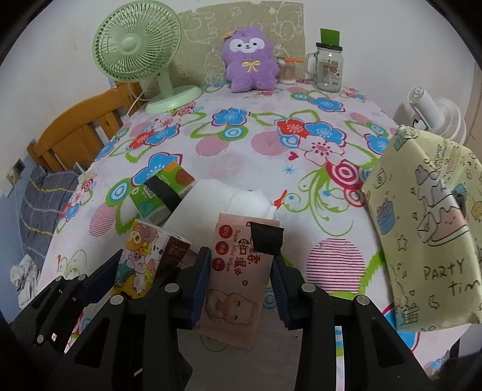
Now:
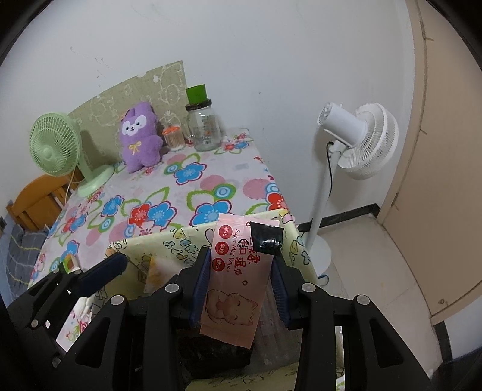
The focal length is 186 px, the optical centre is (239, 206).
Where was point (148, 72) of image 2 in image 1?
[265, 2]
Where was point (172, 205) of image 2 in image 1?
[335, 127]
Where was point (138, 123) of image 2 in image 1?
[254, 43]
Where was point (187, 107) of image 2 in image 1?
[319, 44]
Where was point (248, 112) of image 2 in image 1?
[353, 71]
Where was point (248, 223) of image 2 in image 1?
moved
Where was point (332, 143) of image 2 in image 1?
[417, 121]
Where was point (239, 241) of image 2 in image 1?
moved
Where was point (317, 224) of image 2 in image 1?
hidden
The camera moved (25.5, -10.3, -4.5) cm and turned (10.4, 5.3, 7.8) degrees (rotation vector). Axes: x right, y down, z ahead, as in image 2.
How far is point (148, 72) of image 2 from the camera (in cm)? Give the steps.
Match in image 1: (265, 2)
Lens distortion: too large to triangulate
Estimated depth ≈ 42.1 cm
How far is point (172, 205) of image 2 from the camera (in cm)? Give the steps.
Match in image 1: (335, 127)
Lens distortion: too large to triangulate
Estimated depth ≈ 35.2 cm
